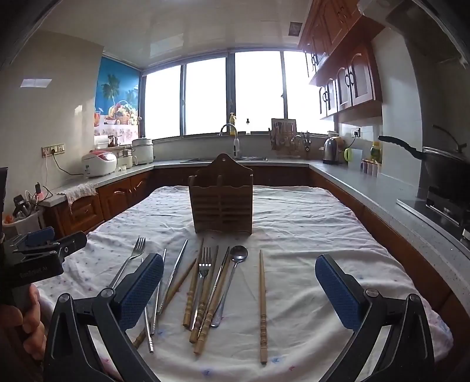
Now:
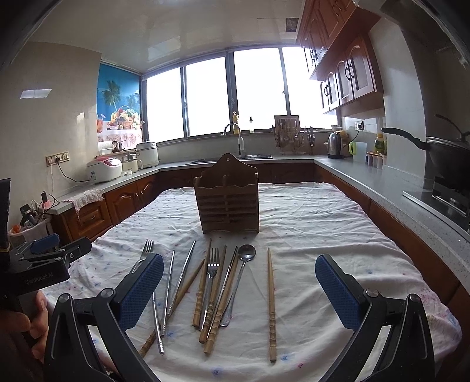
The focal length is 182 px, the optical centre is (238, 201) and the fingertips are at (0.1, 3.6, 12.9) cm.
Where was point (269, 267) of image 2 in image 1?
[260, 269]
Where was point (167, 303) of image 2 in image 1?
[158, 302]
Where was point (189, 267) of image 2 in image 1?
[180, 266]
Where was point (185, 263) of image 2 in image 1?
[176, 261]
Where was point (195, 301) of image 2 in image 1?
[186, 301]
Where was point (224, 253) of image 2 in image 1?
[216, 253]
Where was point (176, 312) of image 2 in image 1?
[167, 311]
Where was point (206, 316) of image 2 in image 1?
[197, 315]
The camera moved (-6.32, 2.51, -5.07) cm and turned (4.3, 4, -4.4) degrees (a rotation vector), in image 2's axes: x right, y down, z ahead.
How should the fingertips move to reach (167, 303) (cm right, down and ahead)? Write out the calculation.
Same point in image 1: (158, 302)
Lens distortion: too large to triangulate
Depth ≈ 22.8 cm
Right of the camera ≈ -10.8 cm
Down from the camera ≈ 15.5 cm
Offset = (right, down, depth) - fingertips = (-10.8, 15.5, 22.8) - (0.1, 3.6, 12.9) = (-10.9, 11.9, 9.9) cm
Between the fingers? no
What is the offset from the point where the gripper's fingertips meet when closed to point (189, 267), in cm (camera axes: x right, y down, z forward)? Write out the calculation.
Same point in image 1: (180, 266)
Lens distortion: too large to triangulate
Depth ≈ 31.5 cm
Right of the camera ≈ -9.3 cm
Down from the camera ≈ 12.4 cm
Offset = (right, down, depth) - fingertips = (-9.3, 12.4, 31.5) - (0.1, 3.6, 12.9) = (-9.4, 8.8, 18.6) cm
Between the fingers? no
